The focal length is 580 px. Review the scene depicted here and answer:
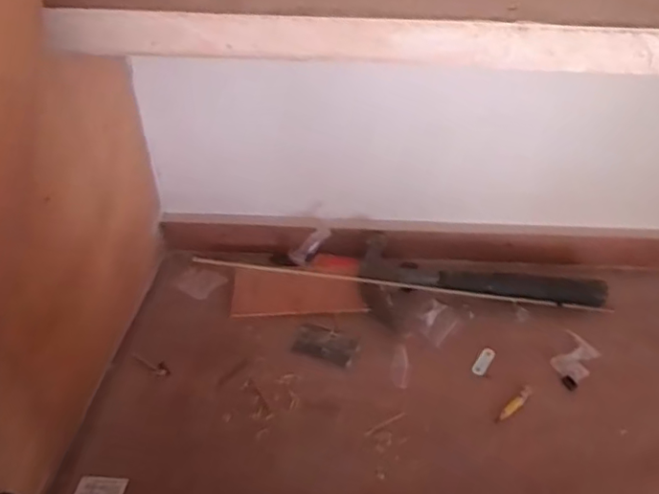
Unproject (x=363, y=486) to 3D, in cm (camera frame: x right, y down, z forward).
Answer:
(2.9, 20.6, 50.0)

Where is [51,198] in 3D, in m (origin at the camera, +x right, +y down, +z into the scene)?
(-0.228, -0.040, 0.499)

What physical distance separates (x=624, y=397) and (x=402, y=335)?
231 millimetres

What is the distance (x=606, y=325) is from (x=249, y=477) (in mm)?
410

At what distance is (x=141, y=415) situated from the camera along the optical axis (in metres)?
0.57

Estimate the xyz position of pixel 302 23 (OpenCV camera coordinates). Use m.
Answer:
(-0.010, -0.083, 0.219)

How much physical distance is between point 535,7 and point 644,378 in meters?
0.48

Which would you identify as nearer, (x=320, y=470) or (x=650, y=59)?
(x=650, y=59)

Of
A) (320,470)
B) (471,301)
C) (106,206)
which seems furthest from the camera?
(471,301)

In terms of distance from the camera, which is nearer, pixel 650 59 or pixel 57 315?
pixel 650 59

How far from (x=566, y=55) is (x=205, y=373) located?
0.50 metres

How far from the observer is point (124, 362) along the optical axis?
0.62 metres

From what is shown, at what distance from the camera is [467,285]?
0.67 m

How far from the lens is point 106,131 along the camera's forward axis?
1.939 feet

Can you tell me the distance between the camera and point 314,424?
1.818 ft

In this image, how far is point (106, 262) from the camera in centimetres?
60.4

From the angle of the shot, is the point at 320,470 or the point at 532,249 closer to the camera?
the point at 320,470

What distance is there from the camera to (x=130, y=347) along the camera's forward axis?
0.64 meters

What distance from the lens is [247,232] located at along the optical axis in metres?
0.76

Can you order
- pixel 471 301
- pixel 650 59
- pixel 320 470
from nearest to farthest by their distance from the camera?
pixel 650 59
pixel 320 470
pixel 471 301

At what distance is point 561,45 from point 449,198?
510 mm

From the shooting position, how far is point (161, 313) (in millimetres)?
691

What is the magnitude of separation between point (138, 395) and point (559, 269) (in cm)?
49.7
